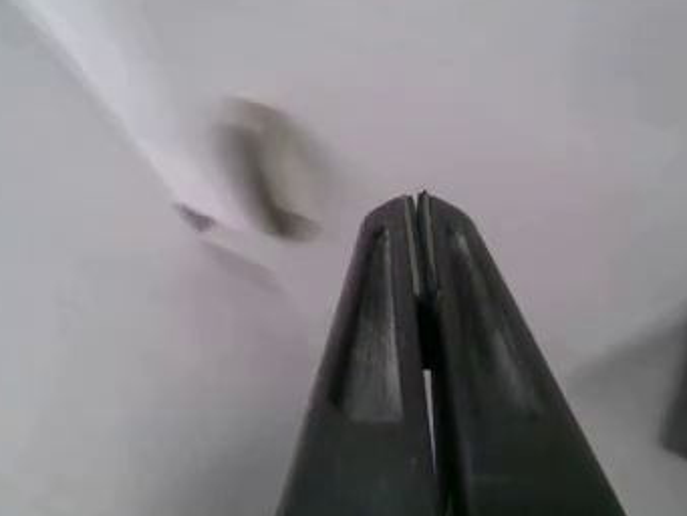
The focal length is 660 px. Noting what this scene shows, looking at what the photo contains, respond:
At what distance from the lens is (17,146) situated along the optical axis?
104.4 centimetres

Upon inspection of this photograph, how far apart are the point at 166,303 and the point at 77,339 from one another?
0.431 ft

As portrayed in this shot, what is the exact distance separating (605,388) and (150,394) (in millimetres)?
622

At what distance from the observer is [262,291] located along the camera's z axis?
36.93 inches

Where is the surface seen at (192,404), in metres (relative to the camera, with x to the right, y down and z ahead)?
(-0.202, 0.195, 0.890)

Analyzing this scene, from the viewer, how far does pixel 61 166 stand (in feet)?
3.363

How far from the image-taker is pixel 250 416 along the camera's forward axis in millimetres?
878

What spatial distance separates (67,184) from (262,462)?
51.4 centimetres

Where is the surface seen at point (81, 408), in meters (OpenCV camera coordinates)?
(-0.353, 0.202, 0.903)

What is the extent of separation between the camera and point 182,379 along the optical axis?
0.902 metres

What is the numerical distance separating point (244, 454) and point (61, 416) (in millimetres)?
258

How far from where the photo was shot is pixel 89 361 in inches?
36.21

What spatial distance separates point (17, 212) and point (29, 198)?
1.07 inches

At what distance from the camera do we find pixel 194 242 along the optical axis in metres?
0.967

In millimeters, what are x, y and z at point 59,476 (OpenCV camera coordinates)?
(-373, 287, 880)

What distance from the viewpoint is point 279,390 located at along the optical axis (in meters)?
0.888

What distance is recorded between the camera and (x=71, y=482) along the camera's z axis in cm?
87.6
